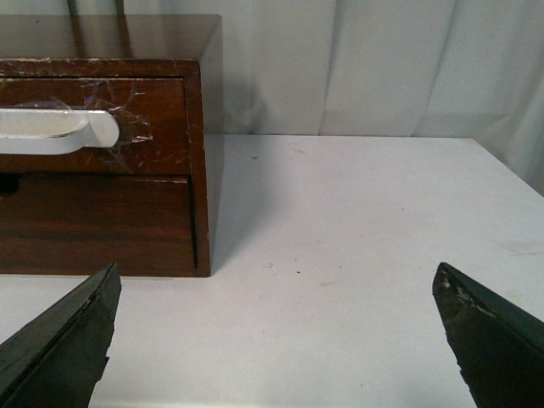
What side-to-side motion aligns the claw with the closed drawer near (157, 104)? 6.8 centimetres to the left
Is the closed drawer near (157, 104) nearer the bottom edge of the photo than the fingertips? no
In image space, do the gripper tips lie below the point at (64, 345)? no
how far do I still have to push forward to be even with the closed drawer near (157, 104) 19.7 centimetres
